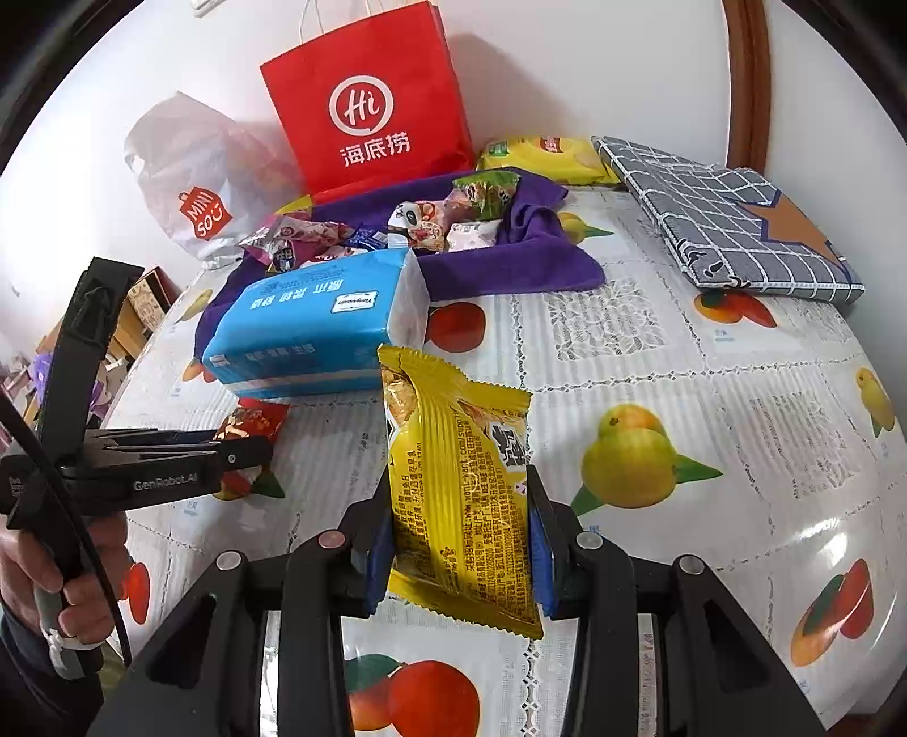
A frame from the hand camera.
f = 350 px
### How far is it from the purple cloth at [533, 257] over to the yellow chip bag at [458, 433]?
The 3D distance between the purple cloth at [533, 257] and the yellow chip bag at [458, 433] comes to 8 inches.

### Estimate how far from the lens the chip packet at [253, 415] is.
In this image, the depth of the chip packet at [253, 415] is roughly 8 inches.

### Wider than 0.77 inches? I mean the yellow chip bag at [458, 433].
yes

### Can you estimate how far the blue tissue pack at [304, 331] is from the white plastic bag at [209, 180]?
The 3D distance between the white plastic bag at [209, 180] and the blue tissue pack at [304, 331] comes to 15 inches.

